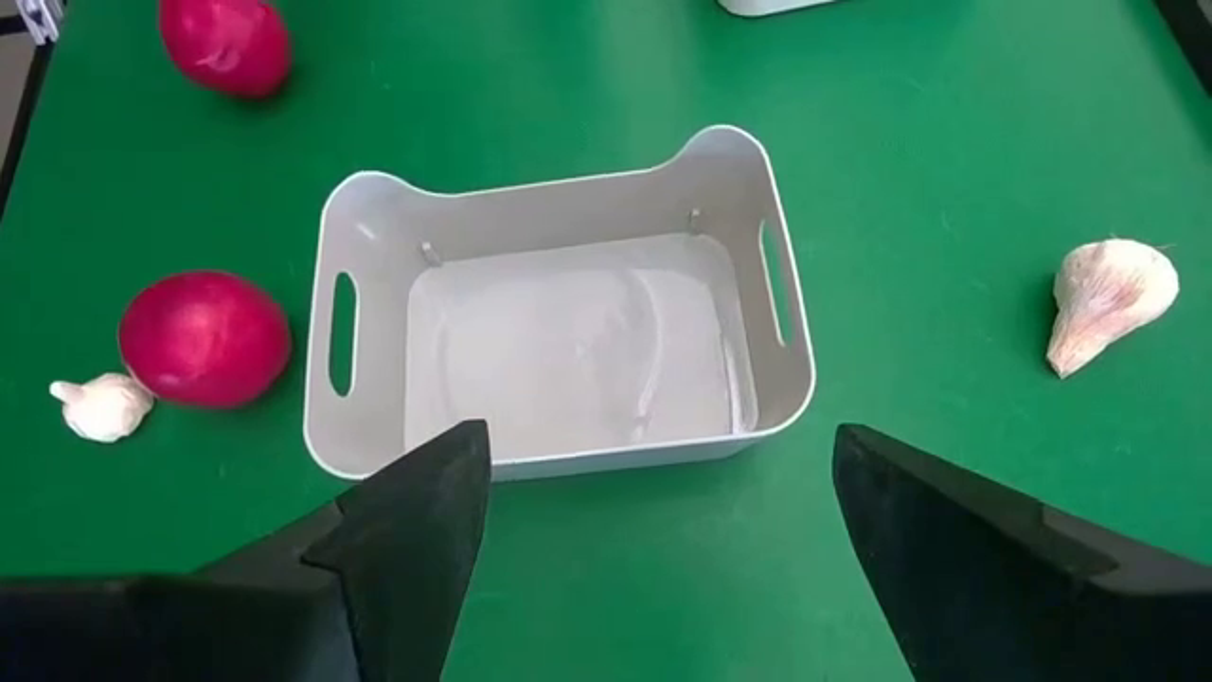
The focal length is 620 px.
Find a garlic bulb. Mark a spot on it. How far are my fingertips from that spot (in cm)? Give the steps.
Where the fingertips would meet: pixel (667, 450), depth: about 10.9 cm
Garlic bulb: pixel (1118, 277), depth: about 27.1 cm
Ahead = object depth - fingertip depth = 27.1 - 10.9 = 16.2 cm
Right of the fingertips: about 21.7 cm
Down from the fingertips: about -4.9 cm
Distance = sqrt(ahead^2 + right^2 + down^2) = sqrt(16.2^2 + 21.7^2 + (-4.9)^2) = 27.5 cm
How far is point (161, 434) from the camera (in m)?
0.323
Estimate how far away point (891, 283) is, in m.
0.322
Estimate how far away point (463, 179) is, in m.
0.367
